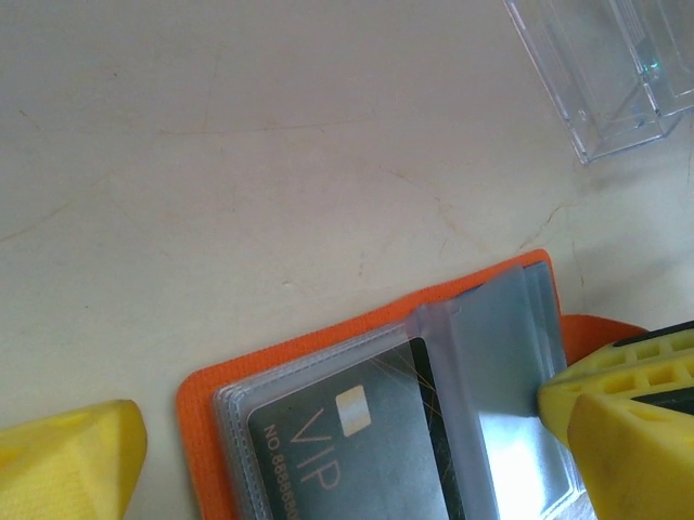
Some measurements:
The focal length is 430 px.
Of the two, the spot at pixel <401, 206> and the spot at pixel <7, 185>, which one is farther back? Answer: spot at pixel <401, 206>
From where the camera is, is the spot at pixel <95, 20> the more distant one compared to the spot at pixel <331, 184>? Reply YES or NO. Answer: NO
Find the depth of the spot at pixel <519, 237>. Measure in centimetres. Answer: 16.6
